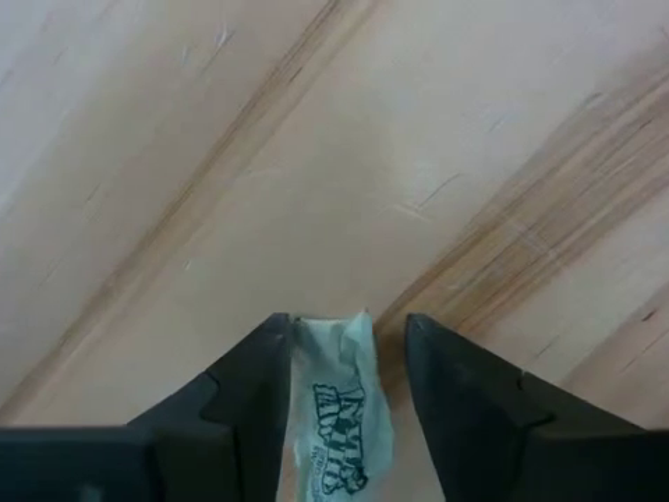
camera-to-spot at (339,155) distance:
10.0 cm
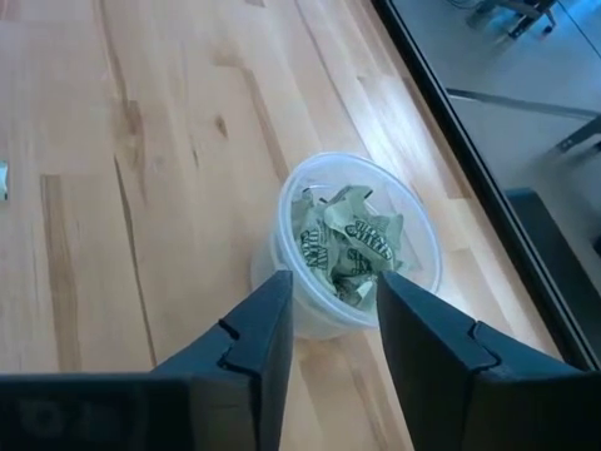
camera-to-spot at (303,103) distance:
38.7 cm
